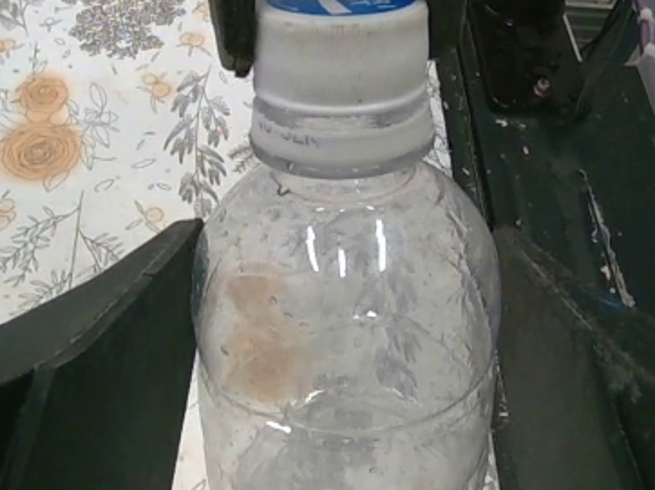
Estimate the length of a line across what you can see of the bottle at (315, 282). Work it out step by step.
Actual size ≈ 5.5 cm
Edges: (196, 282), (498, 282)
Size in the image = 498 − 196 = 302 px
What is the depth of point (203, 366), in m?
0.132
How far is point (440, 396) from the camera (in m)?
0.122
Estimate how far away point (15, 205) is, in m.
0.369
